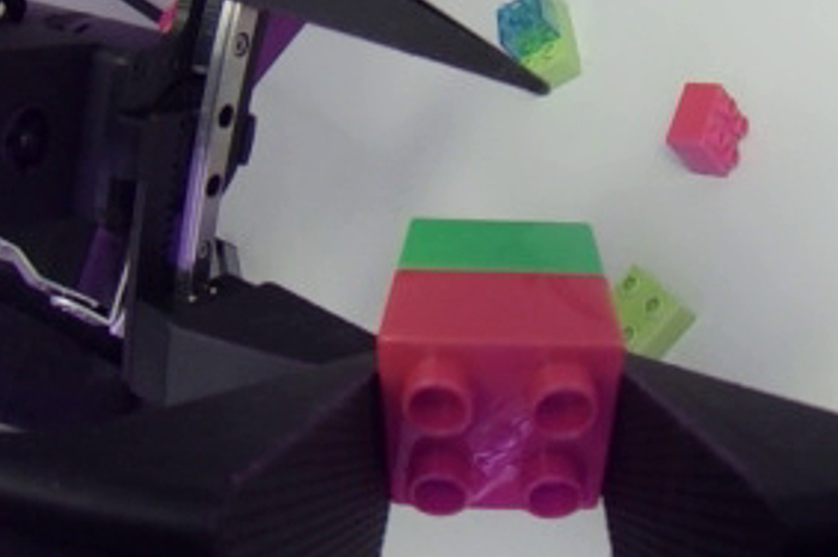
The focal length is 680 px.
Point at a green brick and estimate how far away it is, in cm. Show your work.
Position in the image: (495, 244)
Edges: (404, 244), (596, 248)
Span in the image = √((596 − 404)² + (248 − 244)²) = 192 px
Actual span ≈ 3.2 cm
Depth = focal length × actual span / span in the image = 680 × 3.2 / 192 = 11.3 cm
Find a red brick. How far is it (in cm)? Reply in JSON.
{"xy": [495, 422], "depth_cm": 9.1}
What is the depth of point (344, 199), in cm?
49.2
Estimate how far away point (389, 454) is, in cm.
9.1
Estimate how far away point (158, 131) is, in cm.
15.7
